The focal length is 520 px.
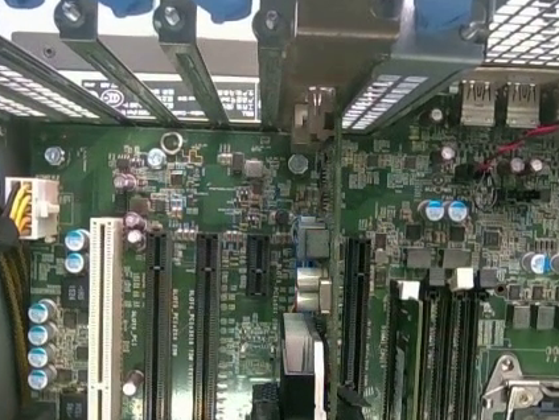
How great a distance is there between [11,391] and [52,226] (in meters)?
0.072

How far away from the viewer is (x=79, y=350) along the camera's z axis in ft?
0.698

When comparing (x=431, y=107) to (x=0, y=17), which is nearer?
(x=0, y=17)

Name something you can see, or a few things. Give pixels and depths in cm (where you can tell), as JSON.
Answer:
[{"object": "dull metal bracket", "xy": [323, 41], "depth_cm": 10.5}, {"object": "gpu", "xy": [304, 418]}, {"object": "motherboard", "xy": [518, 219], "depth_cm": 22.0}]

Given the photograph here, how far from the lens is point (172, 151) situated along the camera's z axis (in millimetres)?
217

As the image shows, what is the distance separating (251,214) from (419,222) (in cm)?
7.1

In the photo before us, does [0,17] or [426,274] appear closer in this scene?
[0,17]

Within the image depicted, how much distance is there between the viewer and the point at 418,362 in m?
0.217

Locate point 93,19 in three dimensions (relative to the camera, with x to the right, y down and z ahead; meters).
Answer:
(-0.038, -0.039, 0.108)

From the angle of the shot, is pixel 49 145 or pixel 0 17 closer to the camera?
pixel 0 17

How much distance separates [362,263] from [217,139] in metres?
0.079

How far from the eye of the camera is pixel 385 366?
21.7cm

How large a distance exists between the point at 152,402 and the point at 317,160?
0.401 feet

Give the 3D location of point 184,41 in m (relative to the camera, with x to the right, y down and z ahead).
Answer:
(-0.020, -0.035, 0.110)

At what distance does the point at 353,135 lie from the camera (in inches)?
8.62

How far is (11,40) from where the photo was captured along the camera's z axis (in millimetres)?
114

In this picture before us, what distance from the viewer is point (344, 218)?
0.218 metres

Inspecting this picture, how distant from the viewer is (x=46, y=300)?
211 mm
